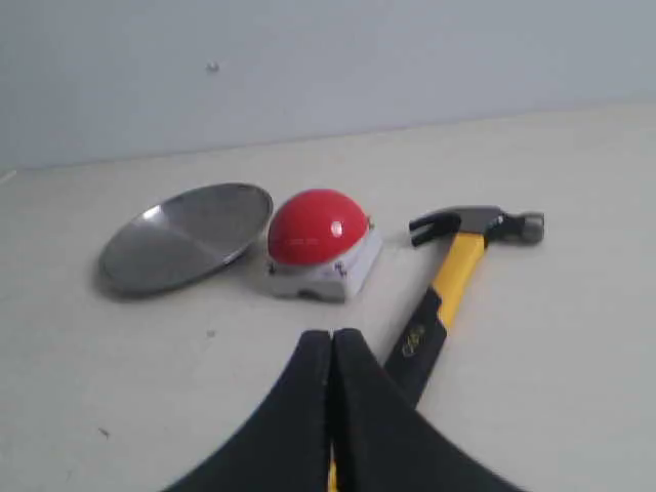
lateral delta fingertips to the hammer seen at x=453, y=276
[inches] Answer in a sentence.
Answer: Lining my fingers up with the hammer seen at x=453, y=276 takes a sideways move of 3.9 in to the right.
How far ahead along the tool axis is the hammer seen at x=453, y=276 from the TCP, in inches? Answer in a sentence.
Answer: For the fingertips to be even with the hammer seen at x=453, y=276, the arm must advance 10.0 in.
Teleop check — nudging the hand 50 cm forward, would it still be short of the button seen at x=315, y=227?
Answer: Nope.
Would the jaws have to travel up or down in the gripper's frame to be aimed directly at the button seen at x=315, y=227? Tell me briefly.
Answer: Move down.
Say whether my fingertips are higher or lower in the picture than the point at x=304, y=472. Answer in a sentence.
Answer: The fingertips are higher in the picture.
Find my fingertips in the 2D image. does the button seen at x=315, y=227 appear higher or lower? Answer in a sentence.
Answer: The button seen at x=315, y=227 is higher in the 2D image.
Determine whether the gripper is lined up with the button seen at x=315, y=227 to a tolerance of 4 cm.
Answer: Nope.
